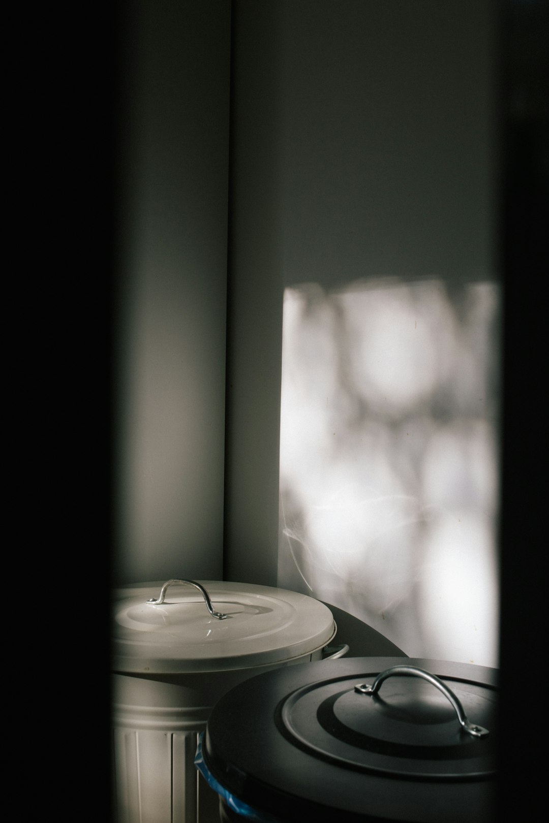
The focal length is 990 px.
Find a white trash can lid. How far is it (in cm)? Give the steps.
Location: (211, 633)
Opposite edges: (114, 630), (334, 623)
Span in the image = sqrt((334 - 114)**2 + (630 - 623)**2) = 220 px
Actual span ~ 34.8 cm
Depth = focal length * actual span / span in the image = 990 * 34.8 / 220 = 156.6 cm
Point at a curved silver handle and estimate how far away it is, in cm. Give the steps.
Location: (435, 682)
Opposite edges: (379, 674), (488, 731)
Span in the image = sqrt((488 - 379)**2 + (731 - 674)**2) = 123 px
Actual span ~ 15.0 cm
Depth = focal length * actual span / span in the image = 990 * 15.0 / 123 = 120.7 cm
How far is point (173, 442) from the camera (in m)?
2.000
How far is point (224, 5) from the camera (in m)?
2.109
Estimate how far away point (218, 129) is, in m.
2.099
